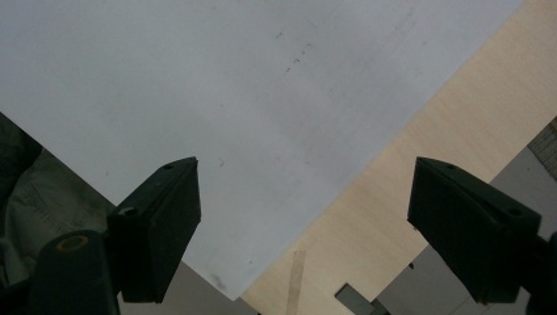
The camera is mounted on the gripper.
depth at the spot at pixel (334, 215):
12 inches.
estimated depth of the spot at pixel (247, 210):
11 inches.
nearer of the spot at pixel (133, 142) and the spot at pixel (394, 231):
The spot at pixel (133, 142).
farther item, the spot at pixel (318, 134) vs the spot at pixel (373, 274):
The spot at pixel (373, 274).
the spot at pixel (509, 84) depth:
11 inches.
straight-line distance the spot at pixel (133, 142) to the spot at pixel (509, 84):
15 inches.
